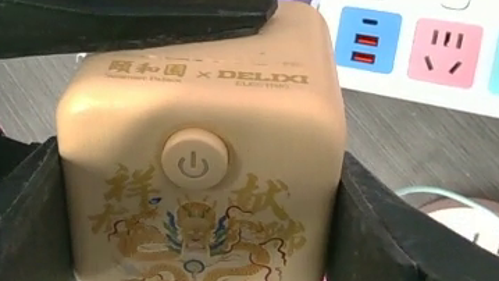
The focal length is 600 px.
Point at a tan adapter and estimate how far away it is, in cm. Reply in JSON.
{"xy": [203, 123], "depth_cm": 11.0}
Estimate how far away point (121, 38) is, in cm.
12.6
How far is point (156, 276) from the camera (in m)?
0.127
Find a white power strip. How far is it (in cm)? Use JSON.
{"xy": [473, 0], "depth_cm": 31.6}
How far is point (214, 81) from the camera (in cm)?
11.4
